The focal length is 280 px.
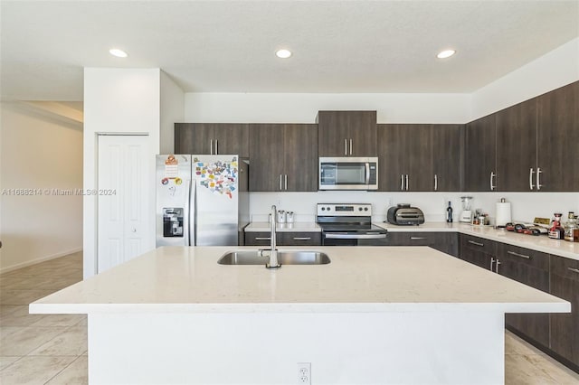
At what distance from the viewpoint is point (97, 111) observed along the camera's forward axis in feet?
10.2

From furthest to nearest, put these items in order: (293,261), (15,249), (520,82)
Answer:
1. (15,249)
2. (520,82)
3. (293,261)

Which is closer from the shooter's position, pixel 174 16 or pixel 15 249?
pixel 174 16

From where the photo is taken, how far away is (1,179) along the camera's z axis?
441cm

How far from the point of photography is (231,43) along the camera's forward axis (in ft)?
8.42

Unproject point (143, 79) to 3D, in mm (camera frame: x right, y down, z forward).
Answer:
(-1609, -1250, 3121)

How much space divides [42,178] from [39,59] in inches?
123

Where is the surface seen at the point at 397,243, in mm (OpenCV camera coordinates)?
(1243, 588, 3260)

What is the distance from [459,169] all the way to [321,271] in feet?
9.73

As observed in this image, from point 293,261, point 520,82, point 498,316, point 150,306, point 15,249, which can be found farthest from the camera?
point 15,249

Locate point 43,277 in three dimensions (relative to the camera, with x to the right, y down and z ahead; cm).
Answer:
(-372, 128, 430)

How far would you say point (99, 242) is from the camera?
3141mm

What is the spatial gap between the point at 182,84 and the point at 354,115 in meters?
2.20

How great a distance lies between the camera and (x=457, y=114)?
394 cm

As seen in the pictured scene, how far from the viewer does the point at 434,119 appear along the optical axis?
12.9 feet

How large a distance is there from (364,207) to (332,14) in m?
2.33

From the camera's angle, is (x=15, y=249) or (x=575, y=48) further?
(x=15, y=249)

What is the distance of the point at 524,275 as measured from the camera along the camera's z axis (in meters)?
2.35

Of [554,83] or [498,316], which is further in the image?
[554,83]

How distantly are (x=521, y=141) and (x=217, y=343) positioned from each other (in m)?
3.09

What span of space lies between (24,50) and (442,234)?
4.69 metres

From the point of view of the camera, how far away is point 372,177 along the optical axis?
138 inches

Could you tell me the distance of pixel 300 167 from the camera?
359cm
